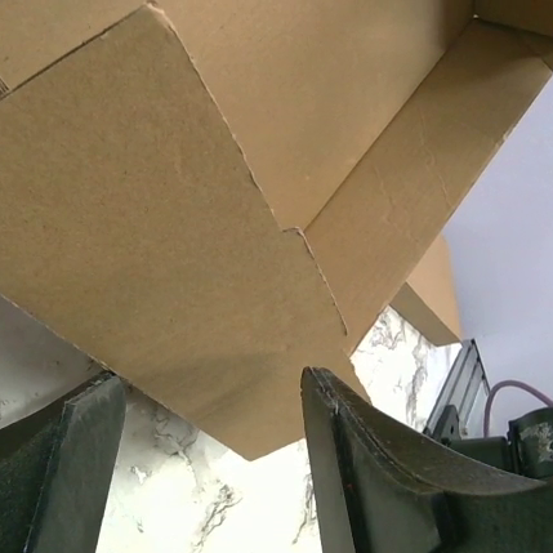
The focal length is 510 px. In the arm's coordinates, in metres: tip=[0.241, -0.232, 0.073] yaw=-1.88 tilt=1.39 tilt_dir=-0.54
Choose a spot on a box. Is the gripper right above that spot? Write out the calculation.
Box: at (204, 186)
Going straight down, the gripper lands at: (189, 384)
Error right in the image ≈ -0.045 m, after correcting for the viewing angle (in raw pixels, the point is right of the landing spot)
Error up in the image ≈ 0.026 m
Image right, in the arm's axes = (cos(yaw), sin(yaw)) = (cos(-1.88), sin(-1.88)) = (-0.304, -0.953)
Image up, in the arm's axes = (-sin(yaw), cos(yaw)) = (0.953, -0.304)
Move = error right * image right + error up * image up = -0.045 * (-0.304, -0.953) + 0.026 * (0.953, -0.304) = (0.038, 0.035) m
Goal = tip + move = (0.241, -0.232) + (0.038, 0.035) = (0.279, -0.197) m
Length of the move = sqrt(0.038^2 + 0.035^2) = 0.052 m
Lined up (within 0.02 m)? 0.052 >= 0.02, so no
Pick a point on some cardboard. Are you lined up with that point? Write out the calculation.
Cardboard: at (426, 302)
Going straight down, the gripper lands at: (189, 384)
Error right in the image ≈ 0.362 m
Error up in the image ≈ 0.166 m
Image right, in the arm's axes = (cos(yaw), sin(yaw)) = (cos(-1.88), sin(-1.88)) = (-0.304, -0.953)
Image up, in the arm's axes = (-sin(yaw), cos(yaw)) = (0.953, -0.304)
Move = error right * image right + error up * image up = 0.362 * (-0.304, -0.953) + 0.166 * (0.953, -0.304) = (0.048, -0.395) m
Goal = tip + move = (0.241, -0.232) + (0.048, -0.395) = (0.289, -0.627) m
Length of the move = sqrt(0.048^2 + (-0.395)^2) = 0.398 m
Lined up (within 0.02 m)? 0.398 >= 0.02, so no
